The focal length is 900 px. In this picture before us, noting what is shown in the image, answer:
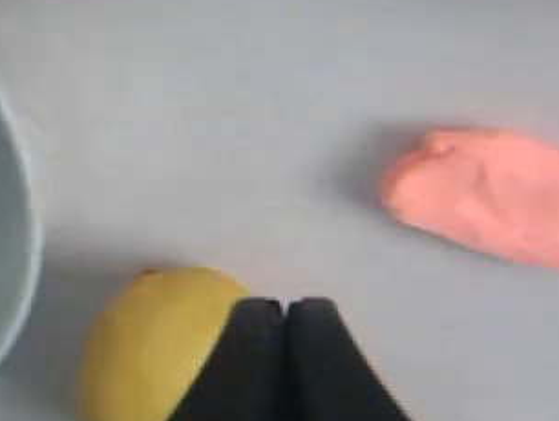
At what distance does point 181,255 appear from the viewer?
0.926 ft

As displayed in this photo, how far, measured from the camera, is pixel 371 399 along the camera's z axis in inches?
3.62

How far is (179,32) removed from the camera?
0.260m

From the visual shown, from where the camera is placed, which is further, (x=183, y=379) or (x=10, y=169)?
(x=10, y=169)

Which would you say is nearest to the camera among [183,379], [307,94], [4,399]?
[183,379]

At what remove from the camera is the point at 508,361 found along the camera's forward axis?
10.38 inches

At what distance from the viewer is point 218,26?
10.10 inches

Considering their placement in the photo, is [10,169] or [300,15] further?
[10,169]

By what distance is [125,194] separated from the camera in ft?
0.923

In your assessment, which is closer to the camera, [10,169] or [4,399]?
[10,169]

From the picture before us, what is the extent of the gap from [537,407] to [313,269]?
0.074 metres

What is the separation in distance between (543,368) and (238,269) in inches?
3.63

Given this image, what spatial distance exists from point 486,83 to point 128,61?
105 mm

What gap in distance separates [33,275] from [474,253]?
0.392ft

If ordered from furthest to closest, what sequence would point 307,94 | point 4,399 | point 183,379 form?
1. point 4,399
2. point 307,94
3. point 183,379

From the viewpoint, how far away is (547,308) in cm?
25.5

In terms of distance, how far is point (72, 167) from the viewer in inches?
11.15

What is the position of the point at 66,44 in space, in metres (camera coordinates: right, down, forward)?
(-0.065, -0.050, 0.271)

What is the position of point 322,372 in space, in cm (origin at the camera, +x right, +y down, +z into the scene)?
(0.4, 1.7, 9.7)

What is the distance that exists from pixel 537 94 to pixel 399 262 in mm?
62

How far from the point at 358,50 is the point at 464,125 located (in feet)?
0.117

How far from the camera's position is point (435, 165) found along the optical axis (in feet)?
0.774

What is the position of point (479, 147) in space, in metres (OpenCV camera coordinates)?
(0.052, -0.016, 0.232)
